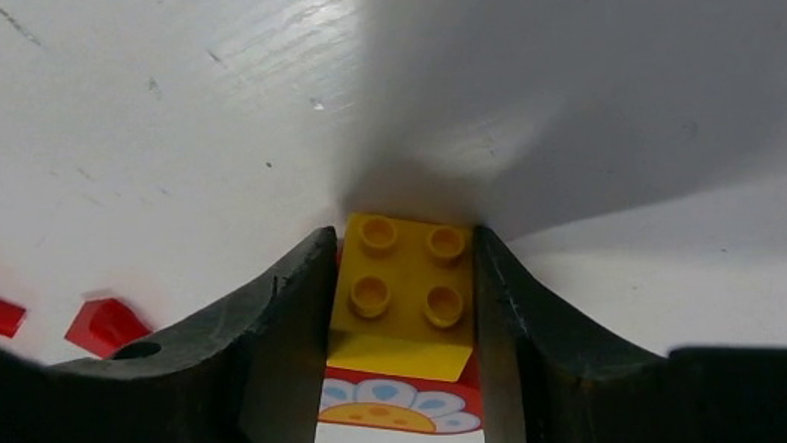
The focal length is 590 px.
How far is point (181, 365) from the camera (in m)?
0.066
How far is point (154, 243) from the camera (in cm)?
18.3
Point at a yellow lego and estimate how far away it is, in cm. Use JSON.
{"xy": [404, 290], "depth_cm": 13.4}
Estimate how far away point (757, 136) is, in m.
0.108
